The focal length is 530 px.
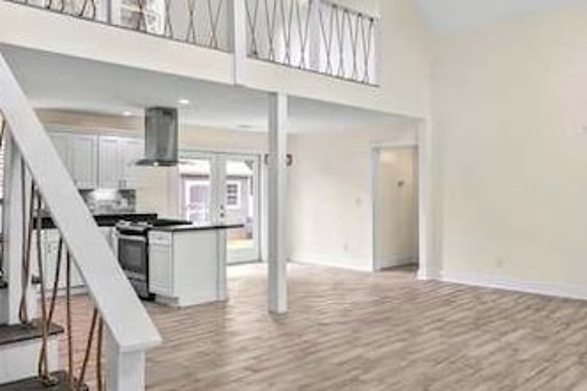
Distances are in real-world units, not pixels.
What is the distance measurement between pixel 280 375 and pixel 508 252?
170 inches

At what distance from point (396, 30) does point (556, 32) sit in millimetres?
2007

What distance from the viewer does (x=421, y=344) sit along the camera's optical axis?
443 centimetres

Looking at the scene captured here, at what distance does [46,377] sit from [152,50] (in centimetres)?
317

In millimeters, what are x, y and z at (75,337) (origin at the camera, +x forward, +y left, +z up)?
(4813, 1913, -1249)

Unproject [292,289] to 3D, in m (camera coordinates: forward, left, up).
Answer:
(7.05, -0.01, -1.25)

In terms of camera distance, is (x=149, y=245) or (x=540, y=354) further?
(x=149, y=245)

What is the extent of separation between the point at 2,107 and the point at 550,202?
6.20 m

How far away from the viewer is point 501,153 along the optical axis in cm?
688

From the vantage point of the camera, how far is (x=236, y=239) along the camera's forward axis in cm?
970

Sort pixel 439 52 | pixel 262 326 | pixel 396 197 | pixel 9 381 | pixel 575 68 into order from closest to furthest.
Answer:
pixel 9 381 → pixel 262 326 → pixel 575 68 → pixel 439 52 → pixel 396 197

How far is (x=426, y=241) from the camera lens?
761 centimetres

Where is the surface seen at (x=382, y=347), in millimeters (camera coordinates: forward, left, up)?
(4338, -751, -1258)

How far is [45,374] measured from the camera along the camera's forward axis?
6.39ft

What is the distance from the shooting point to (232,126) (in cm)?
885

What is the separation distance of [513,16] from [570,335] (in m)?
4.21

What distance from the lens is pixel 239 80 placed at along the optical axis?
5106 millimetres

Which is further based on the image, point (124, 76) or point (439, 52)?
point (439, 52)

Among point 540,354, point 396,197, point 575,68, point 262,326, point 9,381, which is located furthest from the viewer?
point 396,197

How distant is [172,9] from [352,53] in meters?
3.40

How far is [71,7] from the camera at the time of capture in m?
7.15

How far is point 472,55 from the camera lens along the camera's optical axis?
7161mm
